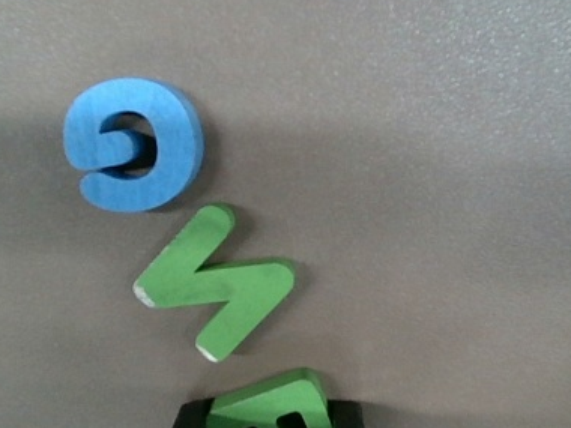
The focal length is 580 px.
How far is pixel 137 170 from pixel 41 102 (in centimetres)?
2.8

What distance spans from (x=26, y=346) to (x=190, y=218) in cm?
5.7

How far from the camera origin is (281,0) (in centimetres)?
13.7

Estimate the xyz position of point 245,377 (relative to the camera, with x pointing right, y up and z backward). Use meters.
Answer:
(-0.010, -0.043, -0.153)

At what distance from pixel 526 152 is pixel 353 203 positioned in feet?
0.143

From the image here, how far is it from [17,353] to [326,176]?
9.5cm

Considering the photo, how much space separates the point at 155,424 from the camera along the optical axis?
0.157 metres

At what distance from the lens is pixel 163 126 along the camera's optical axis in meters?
0.136

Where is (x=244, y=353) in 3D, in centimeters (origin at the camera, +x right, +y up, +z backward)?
(-1.1, -3.7, -15.2)

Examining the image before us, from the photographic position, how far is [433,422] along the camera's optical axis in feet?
0.498

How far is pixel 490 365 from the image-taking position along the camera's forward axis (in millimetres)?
148

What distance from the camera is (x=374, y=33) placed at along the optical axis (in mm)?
136

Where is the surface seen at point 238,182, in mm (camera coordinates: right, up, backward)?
(-12, 8, -145)

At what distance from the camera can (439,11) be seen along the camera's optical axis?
13.5 centimetres

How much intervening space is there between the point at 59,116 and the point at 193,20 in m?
0.041

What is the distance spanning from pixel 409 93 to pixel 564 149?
0.040 meters

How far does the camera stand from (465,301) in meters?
0.146

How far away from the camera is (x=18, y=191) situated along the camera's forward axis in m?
0.149
